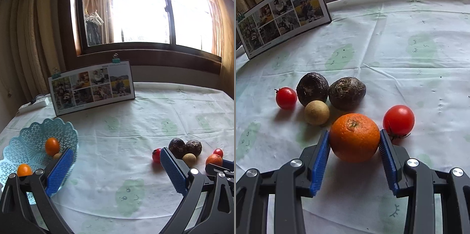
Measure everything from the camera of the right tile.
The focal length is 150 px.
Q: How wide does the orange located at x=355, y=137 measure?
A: approximately 0.037 meters
